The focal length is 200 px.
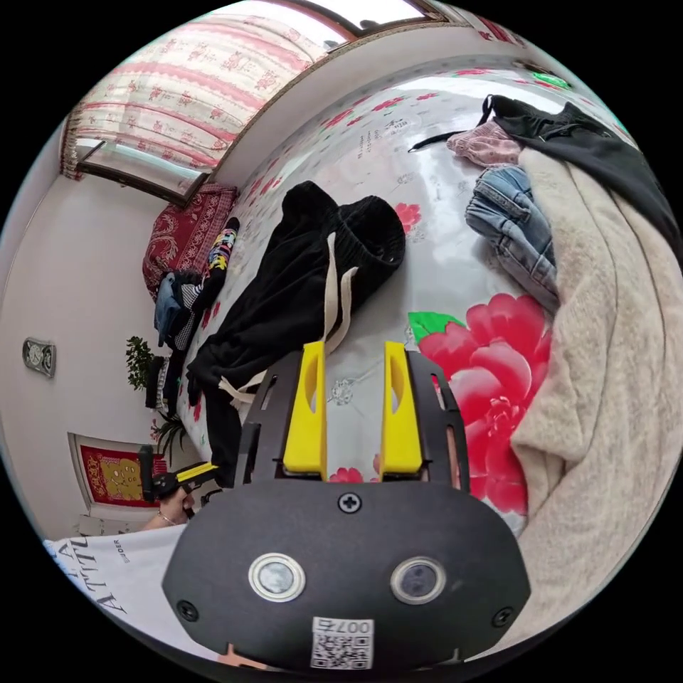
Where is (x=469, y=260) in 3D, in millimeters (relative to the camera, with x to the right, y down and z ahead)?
(141, -96, 183)

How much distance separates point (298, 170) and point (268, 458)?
95.1 centimetres

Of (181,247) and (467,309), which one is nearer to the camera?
(467,309)

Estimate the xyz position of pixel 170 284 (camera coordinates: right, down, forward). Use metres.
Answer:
(-0.984, -0.354, 0.849)

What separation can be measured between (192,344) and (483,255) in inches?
49.29

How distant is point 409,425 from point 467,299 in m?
0.169

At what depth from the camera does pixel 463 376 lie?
0.544ft

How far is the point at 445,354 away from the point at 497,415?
0.077 m

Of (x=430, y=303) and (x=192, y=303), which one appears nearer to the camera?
(x=430, y=303)

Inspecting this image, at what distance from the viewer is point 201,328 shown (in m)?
0.851

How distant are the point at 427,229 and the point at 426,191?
8.6 centimetres

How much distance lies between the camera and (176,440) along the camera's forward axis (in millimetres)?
1454

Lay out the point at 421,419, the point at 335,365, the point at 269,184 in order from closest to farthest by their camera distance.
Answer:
the point at 421,419, the point at 335,365, the point at 269,184

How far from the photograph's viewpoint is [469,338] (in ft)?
0.557

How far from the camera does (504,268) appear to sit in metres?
0.151

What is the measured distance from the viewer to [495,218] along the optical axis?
0.131 metres

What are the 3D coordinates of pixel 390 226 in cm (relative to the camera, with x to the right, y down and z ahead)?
(6.2, -15.6, 22.9)

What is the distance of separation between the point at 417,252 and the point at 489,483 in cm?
26.3

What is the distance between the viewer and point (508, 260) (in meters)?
0.140

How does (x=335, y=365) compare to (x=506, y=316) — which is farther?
(x=335, y=365)

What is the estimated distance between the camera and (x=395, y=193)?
27.1 centimetres

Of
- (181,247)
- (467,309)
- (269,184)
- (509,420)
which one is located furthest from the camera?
(181,247)

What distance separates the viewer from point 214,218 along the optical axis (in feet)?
4.401
